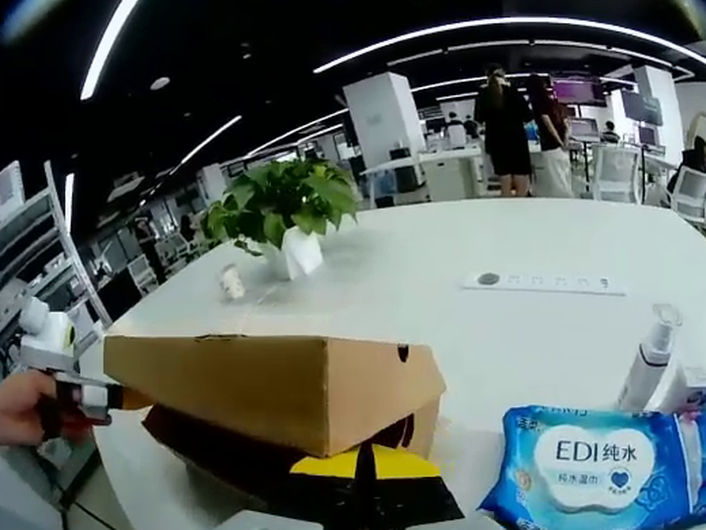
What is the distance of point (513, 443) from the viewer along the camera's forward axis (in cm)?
16.1

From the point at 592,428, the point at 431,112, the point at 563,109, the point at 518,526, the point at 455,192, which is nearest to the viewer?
the point at 518,526

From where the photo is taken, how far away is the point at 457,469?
18.9 centimetres

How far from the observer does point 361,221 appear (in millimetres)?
1071

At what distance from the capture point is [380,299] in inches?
19.71

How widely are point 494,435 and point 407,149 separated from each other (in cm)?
550.3

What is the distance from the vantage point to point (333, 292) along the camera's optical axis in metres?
0.582

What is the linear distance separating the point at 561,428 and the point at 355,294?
1.398ft

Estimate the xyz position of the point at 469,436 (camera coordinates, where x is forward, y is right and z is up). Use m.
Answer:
(0.216, 0.109, -0.156)

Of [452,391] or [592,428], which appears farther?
[452,391]

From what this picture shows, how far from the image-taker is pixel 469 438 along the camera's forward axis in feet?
0.702

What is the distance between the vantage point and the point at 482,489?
0.163m

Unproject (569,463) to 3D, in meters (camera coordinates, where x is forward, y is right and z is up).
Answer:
(0.123, 0.156, -0.134)

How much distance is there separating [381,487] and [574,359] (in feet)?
1.013

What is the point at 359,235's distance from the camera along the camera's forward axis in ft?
2.978

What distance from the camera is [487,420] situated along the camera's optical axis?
22.5cm

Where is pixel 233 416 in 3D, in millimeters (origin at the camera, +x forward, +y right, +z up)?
(93, -48, -57)

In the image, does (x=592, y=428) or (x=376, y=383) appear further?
(x=592, y=428)

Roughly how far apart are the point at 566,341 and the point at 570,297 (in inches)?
4.13

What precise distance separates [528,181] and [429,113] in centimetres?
438.0

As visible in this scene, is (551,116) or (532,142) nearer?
(551,116)

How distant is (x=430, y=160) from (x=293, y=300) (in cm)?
284.8

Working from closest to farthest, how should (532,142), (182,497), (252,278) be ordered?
1. (182,497)
2. (252,278)
3. (532,142)
